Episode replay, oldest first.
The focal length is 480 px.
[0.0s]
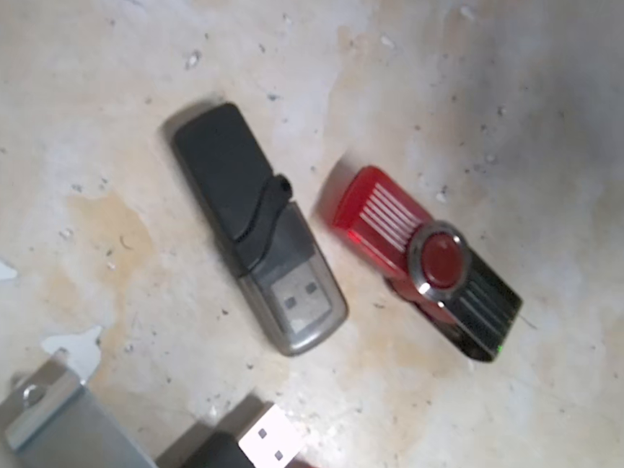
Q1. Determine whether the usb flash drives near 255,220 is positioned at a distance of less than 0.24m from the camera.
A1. Yep

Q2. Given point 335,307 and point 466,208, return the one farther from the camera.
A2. point 466,208

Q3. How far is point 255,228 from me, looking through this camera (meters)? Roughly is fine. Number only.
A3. 0.11

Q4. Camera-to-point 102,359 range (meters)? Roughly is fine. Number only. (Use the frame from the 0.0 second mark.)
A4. 0.09

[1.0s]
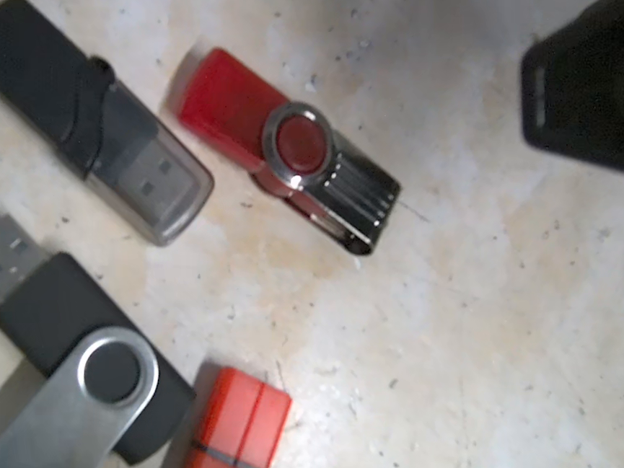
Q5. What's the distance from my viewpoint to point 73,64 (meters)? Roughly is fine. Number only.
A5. 0.09

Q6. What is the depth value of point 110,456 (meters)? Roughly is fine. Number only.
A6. 0.09

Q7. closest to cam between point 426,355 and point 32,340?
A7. point 32,340

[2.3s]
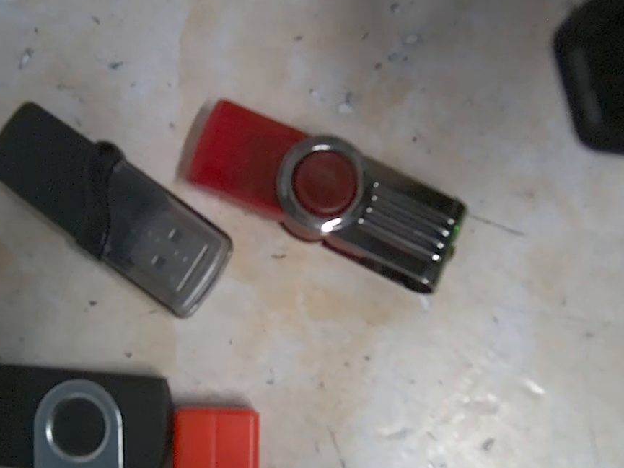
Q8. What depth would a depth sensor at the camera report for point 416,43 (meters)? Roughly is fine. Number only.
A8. 0.11

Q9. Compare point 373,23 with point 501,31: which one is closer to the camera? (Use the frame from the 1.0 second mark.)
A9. point 373,23

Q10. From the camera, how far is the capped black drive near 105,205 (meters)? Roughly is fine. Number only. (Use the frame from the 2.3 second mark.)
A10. 0.09

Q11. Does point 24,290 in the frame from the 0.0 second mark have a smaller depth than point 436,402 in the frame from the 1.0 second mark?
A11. Yep

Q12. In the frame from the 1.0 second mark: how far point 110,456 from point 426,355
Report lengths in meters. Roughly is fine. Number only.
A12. 0.08

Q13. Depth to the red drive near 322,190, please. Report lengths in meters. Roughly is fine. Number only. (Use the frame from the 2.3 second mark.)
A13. 0.09

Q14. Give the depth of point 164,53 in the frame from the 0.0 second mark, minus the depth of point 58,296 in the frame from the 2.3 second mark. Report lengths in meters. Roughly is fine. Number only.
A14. 0.02

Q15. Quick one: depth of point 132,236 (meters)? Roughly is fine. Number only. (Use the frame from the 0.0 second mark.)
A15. 0.10

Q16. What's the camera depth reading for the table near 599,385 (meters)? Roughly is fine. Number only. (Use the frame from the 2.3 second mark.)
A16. 0.10

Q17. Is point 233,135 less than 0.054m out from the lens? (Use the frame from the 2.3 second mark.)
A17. Nope

